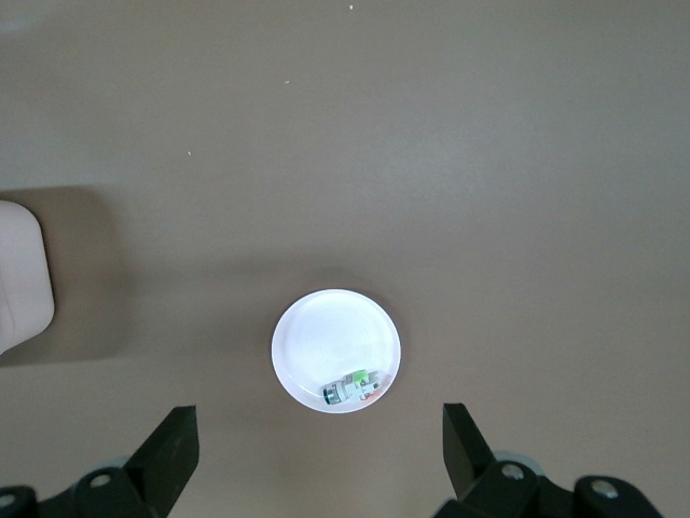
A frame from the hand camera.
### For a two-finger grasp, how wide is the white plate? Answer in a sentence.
I'd put it at 18.1 cm.

